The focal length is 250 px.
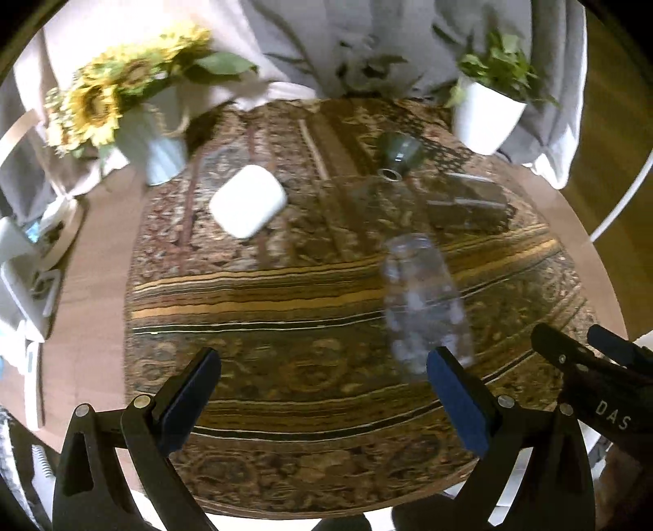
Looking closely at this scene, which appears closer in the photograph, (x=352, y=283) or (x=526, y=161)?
(x=352, y=283)

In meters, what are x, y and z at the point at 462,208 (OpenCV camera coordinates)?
(0.199, -0.098, 0.320)

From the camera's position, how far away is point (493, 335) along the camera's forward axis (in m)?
0.219

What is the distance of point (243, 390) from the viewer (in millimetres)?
198

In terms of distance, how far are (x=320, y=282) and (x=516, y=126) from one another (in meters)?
0.498

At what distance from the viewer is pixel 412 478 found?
0.152 m

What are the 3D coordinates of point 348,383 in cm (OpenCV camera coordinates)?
(1.9, 9.5, 20.6)

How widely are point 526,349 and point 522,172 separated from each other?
396 mm

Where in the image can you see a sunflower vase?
(155, 135)

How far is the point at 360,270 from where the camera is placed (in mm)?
267

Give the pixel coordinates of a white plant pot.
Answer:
(485,114)

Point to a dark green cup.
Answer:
(398, 153)

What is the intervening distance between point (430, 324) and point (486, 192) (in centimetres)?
27.4

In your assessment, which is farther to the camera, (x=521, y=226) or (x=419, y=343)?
(x=521, y=226)

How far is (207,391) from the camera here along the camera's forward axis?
0.084 meters

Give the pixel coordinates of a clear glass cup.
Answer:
(424, 302)

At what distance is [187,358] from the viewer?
20.6cm

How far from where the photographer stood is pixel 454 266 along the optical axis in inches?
10.52

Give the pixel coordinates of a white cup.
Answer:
(247, 200)

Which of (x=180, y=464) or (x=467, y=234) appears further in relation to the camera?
(x=467, y=234)

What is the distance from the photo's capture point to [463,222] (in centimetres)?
30.5

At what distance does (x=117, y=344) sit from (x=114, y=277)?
0.295 feet

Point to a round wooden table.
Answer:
(94, 294)
